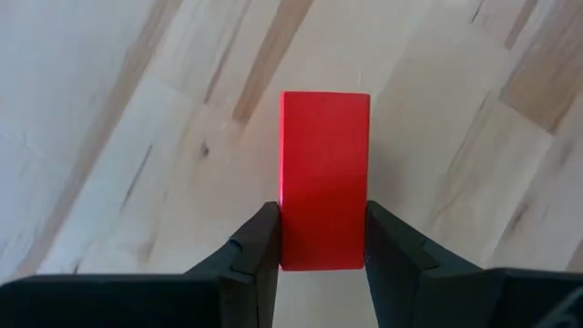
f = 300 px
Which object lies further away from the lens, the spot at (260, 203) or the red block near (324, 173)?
Probably the spot at (260, 203).
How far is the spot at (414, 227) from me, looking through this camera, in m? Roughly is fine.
The camera is 0.14 meters from the spot at (414, 227).
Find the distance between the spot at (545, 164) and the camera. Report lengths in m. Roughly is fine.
The depth is 0.14 meters.
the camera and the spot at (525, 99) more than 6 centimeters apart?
Yes.
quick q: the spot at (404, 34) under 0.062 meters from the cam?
No.
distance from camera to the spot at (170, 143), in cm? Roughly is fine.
11 centimeters from the camera.
